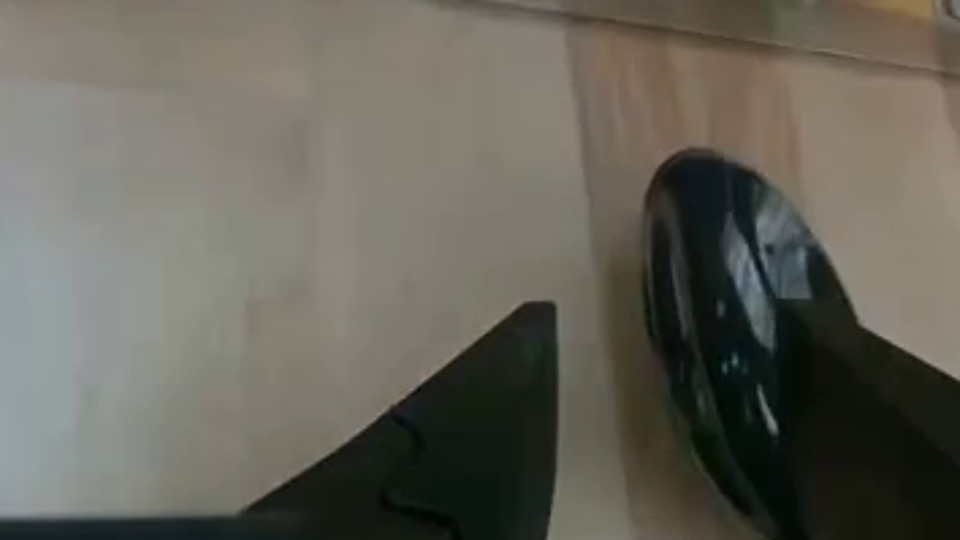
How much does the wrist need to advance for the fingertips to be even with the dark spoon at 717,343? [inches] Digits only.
0.2
